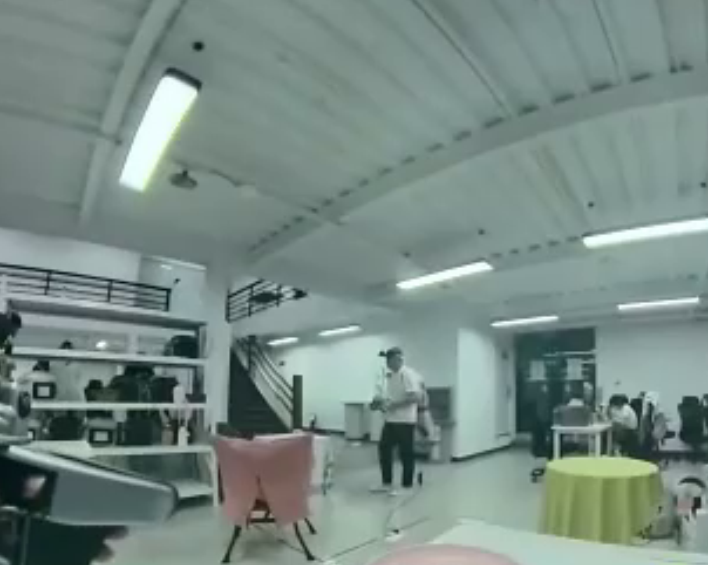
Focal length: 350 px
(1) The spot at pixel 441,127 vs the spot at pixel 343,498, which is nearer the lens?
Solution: the spot at pixel 441,127
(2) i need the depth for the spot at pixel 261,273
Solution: 4.80 meters
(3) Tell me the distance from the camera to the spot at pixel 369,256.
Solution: 4.66 meters
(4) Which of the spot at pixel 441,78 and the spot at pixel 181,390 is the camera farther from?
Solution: the spot at pixel 181,390
